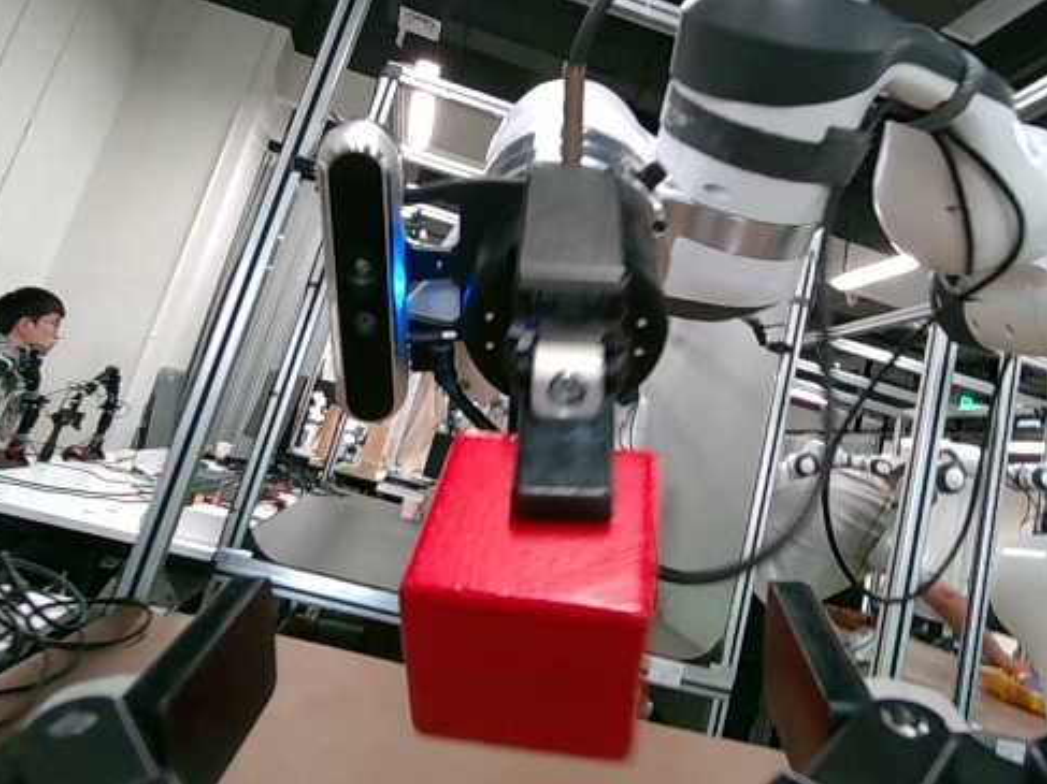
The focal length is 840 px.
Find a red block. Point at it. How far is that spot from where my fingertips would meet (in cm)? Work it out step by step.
Where the fingertips would meet: pixel (524, 596), depth ≈ 16.4 cm
Red block: pixel (523, 611), depth ≈ 14.9 cm
Forward = object depth − fingertip depth = 14.9 − 16.4 = -1.5 cm
Right of the fingertips ≈ 0.1 cm
Down from the fingertips ≈ -0.3 cm
Distance = √(forward² + right² + down²) = √((-1.5)² + 0.1² + (-0.3)²) = 1.5 cm
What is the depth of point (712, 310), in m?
0.47
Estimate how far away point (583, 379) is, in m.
0.19
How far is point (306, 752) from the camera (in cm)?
84.1
